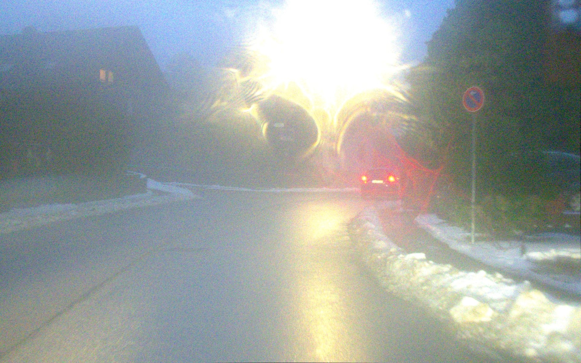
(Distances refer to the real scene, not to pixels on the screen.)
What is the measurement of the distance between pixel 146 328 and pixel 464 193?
10.1m

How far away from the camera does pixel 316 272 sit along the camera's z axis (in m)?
14.3

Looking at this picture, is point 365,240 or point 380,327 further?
point 365,240

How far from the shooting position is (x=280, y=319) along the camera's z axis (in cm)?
1023

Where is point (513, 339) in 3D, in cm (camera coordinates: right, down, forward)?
(188, 134, 867)

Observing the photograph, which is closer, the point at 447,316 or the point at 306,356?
the point at 306,356

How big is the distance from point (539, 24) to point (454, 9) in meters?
2.41

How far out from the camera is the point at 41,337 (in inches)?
359

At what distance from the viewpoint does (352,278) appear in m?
13.3

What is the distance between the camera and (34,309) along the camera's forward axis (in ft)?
34.4

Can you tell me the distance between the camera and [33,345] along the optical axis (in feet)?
27.9

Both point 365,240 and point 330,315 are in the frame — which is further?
point 365,240

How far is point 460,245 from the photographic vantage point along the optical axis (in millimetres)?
17391

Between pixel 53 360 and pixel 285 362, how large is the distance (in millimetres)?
1780

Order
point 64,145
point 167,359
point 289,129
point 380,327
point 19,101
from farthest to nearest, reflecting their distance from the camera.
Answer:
point 289,129 > point 19,101 > point 64,145 > point 380,327 > point 167,359

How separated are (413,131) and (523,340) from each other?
2098 cm

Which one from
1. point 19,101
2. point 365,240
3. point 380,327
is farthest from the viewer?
point 19,101

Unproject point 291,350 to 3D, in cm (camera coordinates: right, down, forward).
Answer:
(3, 140, 849)

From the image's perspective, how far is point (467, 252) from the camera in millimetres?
16388

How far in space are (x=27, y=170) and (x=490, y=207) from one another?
17.1m

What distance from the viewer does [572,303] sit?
10735 millimetres

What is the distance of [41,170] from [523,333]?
23.9 metres

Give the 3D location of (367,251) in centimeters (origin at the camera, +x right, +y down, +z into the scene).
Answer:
(133, 123, 1732)
